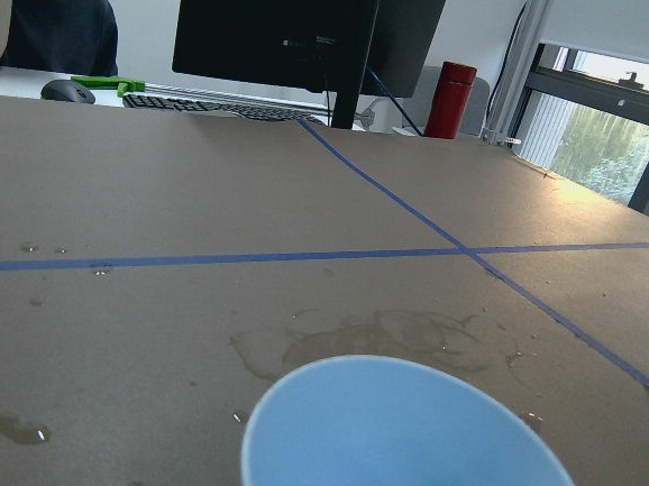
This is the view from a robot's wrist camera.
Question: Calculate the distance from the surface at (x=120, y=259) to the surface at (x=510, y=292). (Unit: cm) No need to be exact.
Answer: About 29 cm

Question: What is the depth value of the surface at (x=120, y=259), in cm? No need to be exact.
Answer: About 33 cm

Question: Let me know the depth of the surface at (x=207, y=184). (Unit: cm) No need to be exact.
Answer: About 48 cm

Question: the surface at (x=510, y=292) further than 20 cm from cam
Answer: Yes

